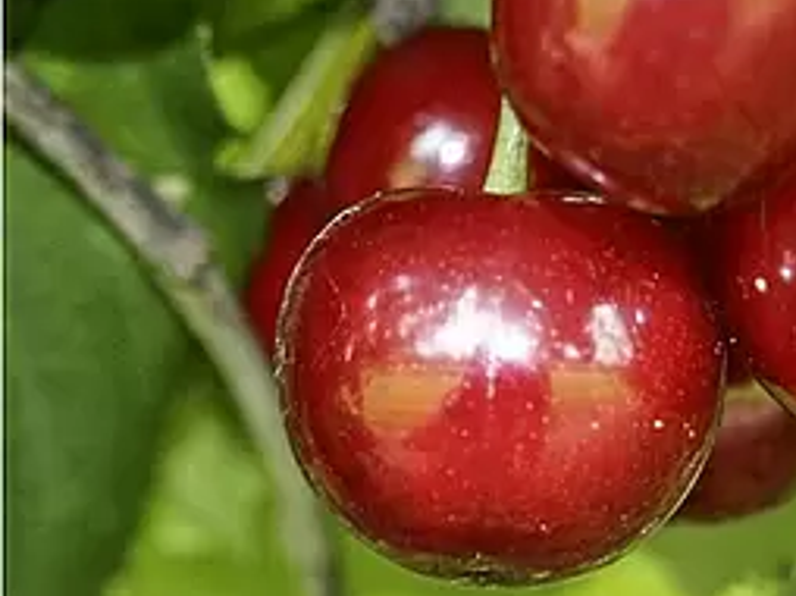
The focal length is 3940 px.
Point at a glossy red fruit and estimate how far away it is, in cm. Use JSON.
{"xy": [499, 381], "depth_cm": 17.6}
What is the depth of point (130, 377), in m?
0.241
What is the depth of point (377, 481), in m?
0.178
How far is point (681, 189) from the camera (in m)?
0.172
